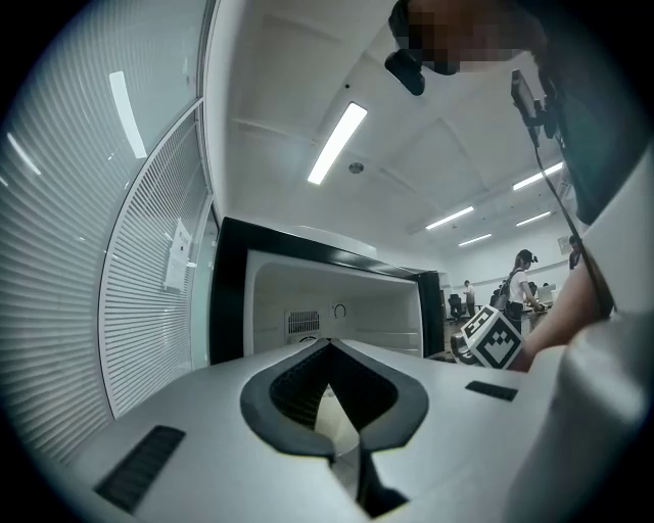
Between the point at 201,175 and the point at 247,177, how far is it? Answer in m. 1.69 m
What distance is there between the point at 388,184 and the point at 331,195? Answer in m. 1.24 m
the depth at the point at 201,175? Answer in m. 1.09 m
